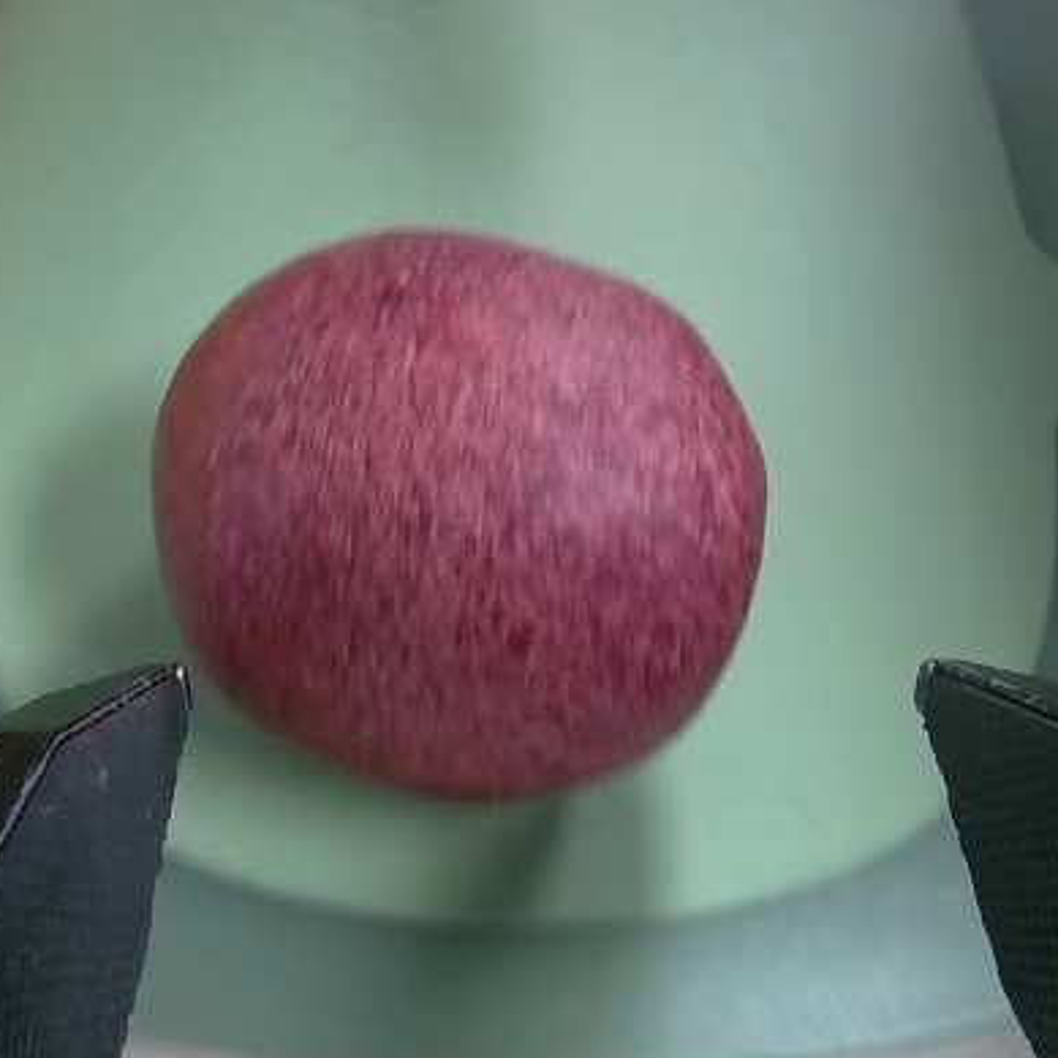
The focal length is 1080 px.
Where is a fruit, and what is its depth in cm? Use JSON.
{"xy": [461, 586], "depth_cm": 8.9}
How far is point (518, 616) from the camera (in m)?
0.09
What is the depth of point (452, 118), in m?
0.17
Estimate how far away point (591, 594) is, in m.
0.09
